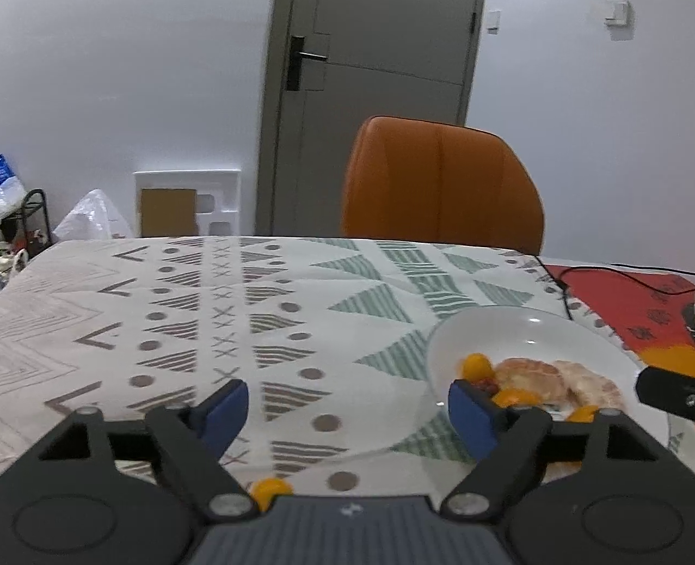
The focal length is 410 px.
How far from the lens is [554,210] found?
46.23 inches

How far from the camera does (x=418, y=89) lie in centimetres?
158.5

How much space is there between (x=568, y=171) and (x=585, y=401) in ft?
3.48

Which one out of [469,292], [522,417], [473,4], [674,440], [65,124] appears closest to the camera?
[522,417]

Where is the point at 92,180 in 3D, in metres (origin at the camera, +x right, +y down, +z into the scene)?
(-1.099, -0.444, 1.456)

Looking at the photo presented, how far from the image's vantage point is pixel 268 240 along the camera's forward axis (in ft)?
1.68

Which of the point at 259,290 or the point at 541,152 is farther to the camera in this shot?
the point at 541,152

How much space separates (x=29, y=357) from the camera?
0.831 ft

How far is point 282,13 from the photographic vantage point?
133.0cm

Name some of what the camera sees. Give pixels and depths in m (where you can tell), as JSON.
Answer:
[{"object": "orange chair", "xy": [442, 188], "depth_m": 0.829}, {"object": "small yellow fruit", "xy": [268, 487]}, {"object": "plate", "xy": [534, 330], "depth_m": 0.337}]

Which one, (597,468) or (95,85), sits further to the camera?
(95,85)

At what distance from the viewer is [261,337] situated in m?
0.33

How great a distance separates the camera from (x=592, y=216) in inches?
39.75

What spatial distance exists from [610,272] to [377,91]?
127.9 cm

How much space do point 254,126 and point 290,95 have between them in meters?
0.19

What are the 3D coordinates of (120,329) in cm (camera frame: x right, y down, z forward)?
(-19.7, 3.9, 30.9)

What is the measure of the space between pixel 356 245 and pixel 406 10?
4.661 feet

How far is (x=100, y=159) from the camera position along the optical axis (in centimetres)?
142.9
